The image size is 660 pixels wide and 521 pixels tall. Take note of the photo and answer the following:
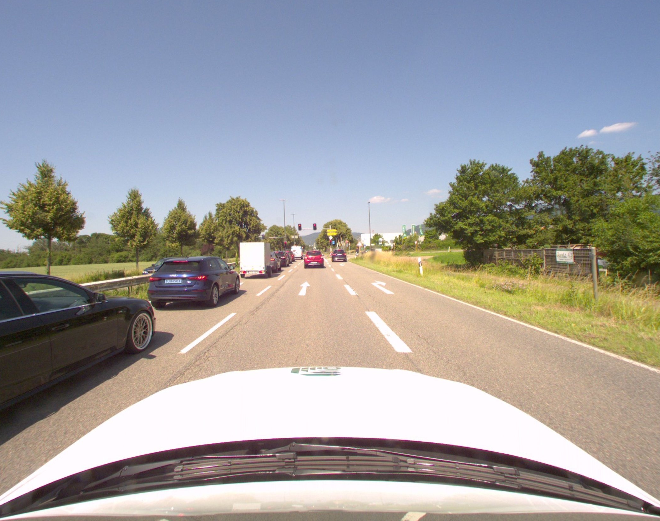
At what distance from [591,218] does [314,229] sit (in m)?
45.4

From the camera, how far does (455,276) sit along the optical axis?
621 inches

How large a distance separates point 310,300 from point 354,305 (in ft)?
5.60

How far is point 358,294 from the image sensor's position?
1053 cm

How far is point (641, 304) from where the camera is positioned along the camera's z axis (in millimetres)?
6825

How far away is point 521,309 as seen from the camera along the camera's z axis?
780cm

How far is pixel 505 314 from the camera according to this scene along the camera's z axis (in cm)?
729

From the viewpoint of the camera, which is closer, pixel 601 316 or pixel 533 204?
pixel 601 316

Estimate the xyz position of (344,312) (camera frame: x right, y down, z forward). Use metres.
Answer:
(0.33, 1.25, 7.58)

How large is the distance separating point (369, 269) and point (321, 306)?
1556cm

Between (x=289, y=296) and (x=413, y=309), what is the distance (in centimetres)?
422

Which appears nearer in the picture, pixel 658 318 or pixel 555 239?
pixel 658 318

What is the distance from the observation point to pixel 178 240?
4621 centimetres

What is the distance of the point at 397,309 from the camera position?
26.3ft

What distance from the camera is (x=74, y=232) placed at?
76.0 feet

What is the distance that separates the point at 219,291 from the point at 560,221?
1150 inches

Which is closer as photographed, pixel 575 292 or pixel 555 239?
pixel 575 292

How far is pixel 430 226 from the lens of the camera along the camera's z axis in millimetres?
28697

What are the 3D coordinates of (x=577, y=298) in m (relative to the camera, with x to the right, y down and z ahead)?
(6.18, 0.92, 8.16)

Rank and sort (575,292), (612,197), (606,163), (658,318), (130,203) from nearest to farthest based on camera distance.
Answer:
(658,318) < (575,292) < (612,197) < (606,163) < (130,203)

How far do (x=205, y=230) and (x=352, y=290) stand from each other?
2084 inches

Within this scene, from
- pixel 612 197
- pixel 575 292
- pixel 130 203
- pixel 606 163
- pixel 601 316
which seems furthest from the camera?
pixel 130 203

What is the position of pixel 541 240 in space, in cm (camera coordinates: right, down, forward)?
(1678, -163, 2565)
